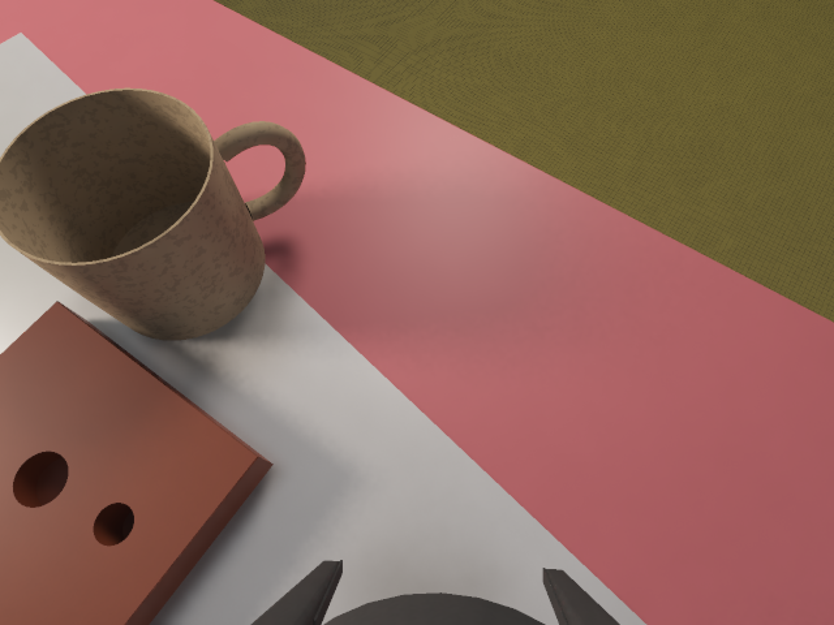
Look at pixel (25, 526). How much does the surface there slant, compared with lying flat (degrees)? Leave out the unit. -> 0
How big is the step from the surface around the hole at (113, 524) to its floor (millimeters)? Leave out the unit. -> 22
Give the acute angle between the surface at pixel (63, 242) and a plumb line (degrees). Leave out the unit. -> 1
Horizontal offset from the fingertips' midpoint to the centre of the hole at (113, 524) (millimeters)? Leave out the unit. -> 128
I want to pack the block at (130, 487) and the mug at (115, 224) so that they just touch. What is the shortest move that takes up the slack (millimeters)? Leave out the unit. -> 9
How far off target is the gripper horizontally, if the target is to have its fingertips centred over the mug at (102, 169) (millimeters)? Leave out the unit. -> 192
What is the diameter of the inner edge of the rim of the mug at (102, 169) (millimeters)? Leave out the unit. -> 84
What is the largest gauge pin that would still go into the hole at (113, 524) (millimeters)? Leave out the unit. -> 16
